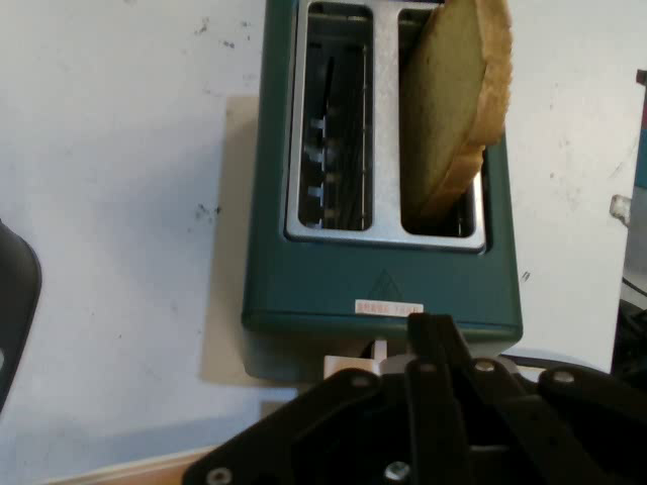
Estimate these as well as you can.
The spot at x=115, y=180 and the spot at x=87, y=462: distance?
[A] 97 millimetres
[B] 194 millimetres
[B] 194 millimetres
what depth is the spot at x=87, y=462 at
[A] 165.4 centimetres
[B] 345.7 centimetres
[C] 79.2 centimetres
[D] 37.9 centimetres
[D] 37.9 centimetres
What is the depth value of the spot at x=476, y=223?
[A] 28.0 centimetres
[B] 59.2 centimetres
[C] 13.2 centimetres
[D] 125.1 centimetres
[A] 28.0 centimetres
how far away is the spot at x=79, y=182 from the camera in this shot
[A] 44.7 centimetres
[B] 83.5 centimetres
[A] 44.7 centimetres
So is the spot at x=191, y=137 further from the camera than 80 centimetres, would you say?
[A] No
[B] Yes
[A] No
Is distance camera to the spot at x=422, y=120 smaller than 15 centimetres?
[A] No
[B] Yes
[A] No
